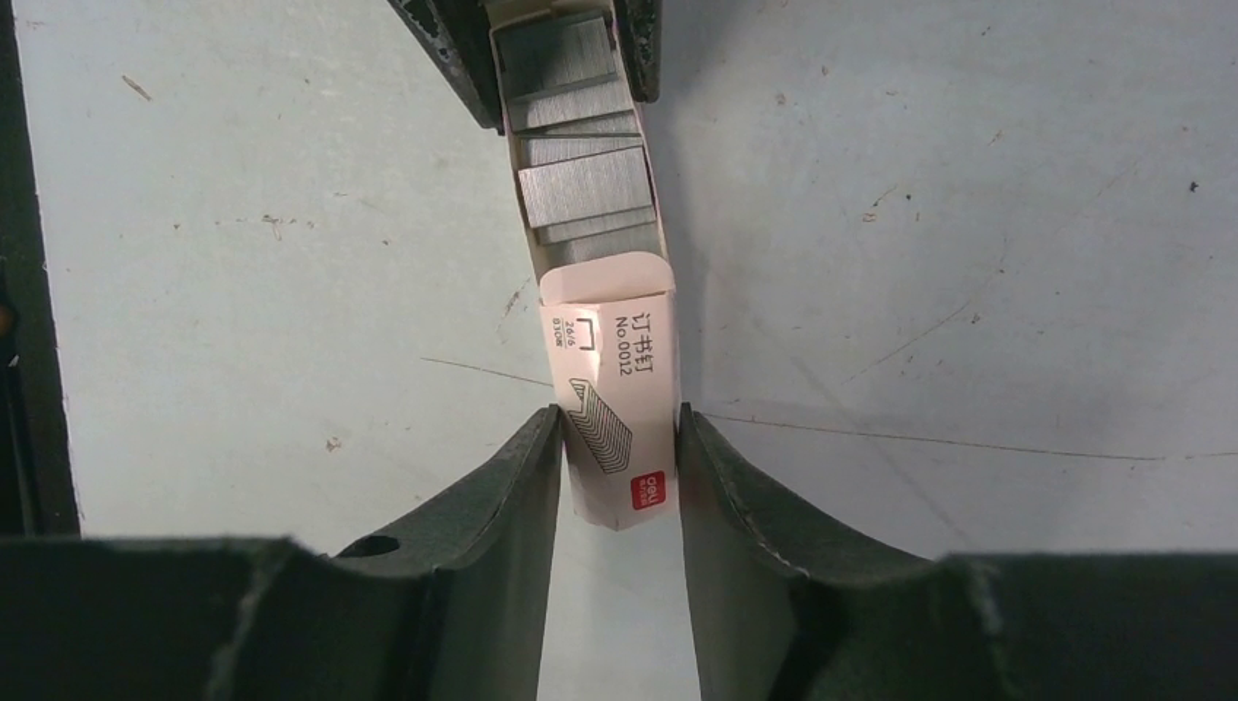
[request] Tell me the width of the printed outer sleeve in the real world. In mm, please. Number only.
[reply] 27
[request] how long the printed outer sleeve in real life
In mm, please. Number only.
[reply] 63
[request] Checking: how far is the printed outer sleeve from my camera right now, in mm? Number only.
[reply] 133
